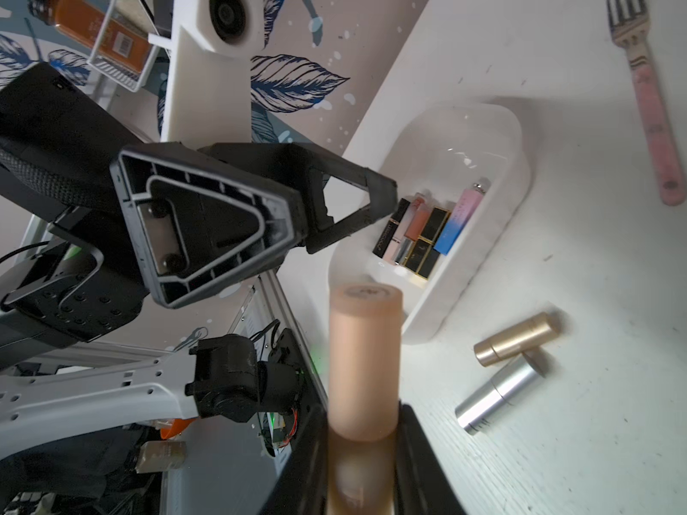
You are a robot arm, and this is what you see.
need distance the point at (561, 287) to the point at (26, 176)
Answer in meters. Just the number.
0.363
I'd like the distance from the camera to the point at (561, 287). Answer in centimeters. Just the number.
22.7
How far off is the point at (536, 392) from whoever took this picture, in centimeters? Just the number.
21.9
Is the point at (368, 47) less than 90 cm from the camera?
yes
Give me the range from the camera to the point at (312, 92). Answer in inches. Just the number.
22.6
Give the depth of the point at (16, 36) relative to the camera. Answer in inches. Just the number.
15.9
